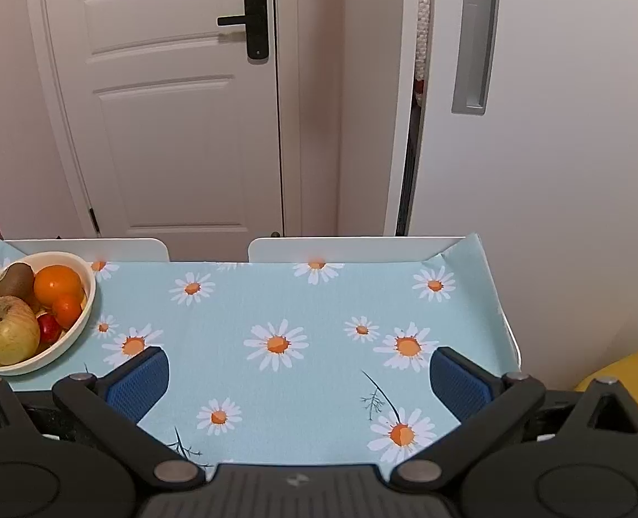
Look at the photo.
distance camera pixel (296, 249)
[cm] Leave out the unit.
50.1
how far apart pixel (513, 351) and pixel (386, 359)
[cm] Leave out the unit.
12.8
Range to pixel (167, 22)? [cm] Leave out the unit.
105.3
